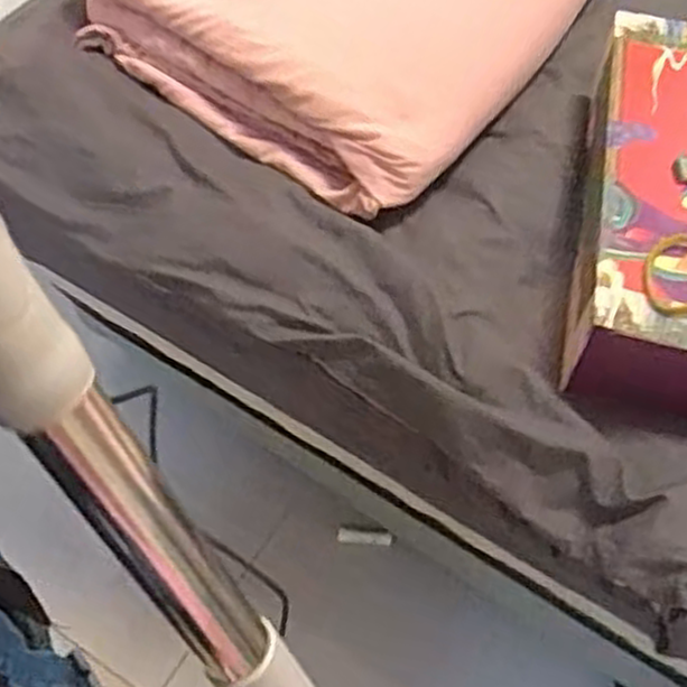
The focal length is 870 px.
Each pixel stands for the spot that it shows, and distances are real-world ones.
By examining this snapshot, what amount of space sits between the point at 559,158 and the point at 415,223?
0.20 m

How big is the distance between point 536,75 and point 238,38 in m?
0.35

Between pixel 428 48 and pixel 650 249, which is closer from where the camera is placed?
pixel 650 249

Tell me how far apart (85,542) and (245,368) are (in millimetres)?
415

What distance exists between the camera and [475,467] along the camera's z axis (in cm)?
74.5

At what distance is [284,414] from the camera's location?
99.2 centimetres

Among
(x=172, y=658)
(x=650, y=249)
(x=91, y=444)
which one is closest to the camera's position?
(x=91, y=444)

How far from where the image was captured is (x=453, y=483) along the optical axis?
2.640ft

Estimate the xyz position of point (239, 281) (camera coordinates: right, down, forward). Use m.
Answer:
(-0.098, -0.059, 0.819)

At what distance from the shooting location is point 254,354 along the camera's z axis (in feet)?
2.93

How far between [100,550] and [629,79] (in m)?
0.89

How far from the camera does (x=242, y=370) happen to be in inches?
37.55

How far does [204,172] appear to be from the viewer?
857 millimetres

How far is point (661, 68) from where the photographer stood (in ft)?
2.74

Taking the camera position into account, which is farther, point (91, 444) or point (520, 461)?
point (520, 461)

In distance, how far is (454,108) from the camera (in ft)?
2.82

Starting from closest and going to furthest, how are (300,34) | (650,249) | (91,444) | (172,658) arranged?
1. (91,444)
2. (650,249)
3. (300,34)
4. (172,658)

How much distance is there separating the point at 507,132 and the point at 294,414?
1.283ft

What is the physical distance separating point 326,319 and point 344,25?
33.2 centimetres

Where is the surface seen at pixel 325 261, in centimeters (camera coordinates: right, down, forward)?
(-1.7, -7.8, 81.8)

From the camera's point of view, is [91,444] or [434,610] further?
[434,610]

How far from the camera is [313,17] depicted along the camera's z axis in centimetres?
90.3

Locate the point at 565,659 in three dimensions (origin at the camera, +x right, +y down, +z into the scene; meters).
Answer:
(0.289, 0.409, 1.142)
